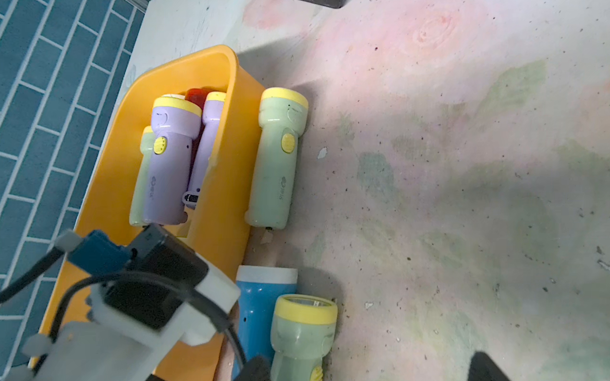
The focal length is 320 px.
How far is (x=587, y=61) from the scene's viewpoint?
17.9 centimetres

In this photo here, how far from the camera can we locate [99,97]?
30.02 inches

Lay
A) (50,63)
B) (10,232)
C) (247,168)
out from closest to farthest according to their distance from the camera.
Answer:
(247,168) → (10,232) → (50,63)

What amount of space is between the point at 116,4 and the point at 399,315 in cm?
87.5

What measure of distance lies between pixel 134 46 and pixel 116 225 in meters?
0.476

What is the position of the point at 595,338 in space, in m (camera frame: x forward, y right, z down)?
(0.146, 0.152, 0.073)

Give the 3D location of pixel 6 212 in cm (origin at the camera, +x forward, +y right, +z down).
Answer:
(65.6, -50.5, 3.4)

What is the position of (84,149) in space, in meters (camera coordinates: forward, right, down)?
(0.739, -0.436, -0.078)

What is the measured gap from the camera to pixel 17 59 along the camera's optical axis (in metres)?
0.674

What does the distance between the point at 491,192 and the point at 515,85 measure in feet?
0.245

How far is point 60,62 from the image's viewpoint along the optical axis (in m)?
0.717

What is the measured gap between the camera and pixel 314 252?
28.5 cm

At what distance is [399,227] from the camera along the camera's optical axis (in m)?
0.237

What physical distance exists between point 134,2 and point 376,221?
0.821m

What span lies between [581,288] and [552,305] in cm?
1.8

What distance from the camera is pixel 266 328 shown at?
0.252m

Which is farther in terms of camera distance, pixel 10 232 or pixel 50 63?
pixel 50 63

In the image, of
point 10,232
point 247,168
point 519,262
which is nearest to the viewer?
point 519,262

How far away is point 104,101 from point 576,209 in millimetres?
855

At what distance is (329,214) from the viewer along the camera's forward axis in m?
0.285

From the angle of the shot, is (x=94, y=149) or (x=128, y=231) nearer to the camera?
(x=128, y=231)

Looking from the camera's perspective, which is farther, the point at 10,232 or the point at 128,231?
the point at 10,232

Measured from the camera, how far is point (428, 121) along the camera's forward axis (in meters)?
0.244
